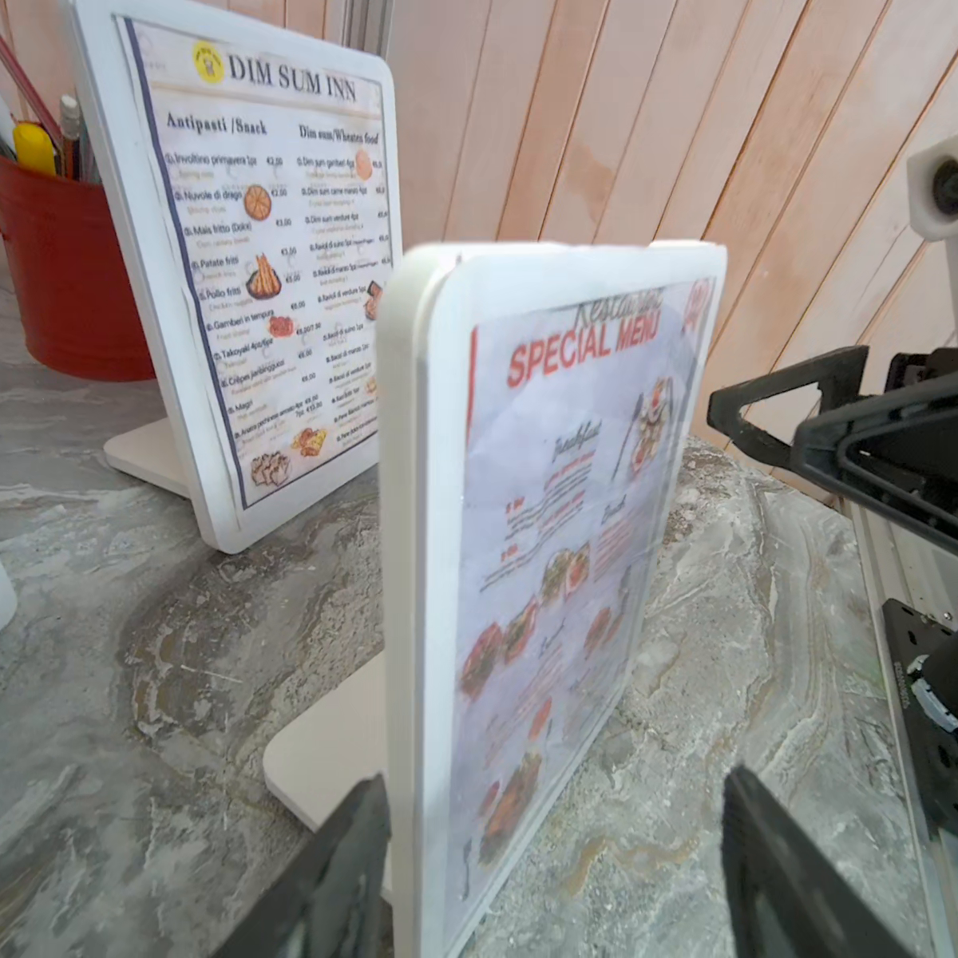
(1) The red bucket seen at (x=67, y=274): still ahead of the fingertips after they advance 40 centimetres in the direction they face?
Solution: no
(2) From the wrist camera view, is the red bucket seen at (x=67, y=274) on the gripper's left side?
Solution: yes
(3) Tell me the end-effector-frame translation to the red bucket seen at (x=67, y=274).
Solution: 28.1 centimetres to the left / 5.3 centimetres up / 26.7 centimetres forward
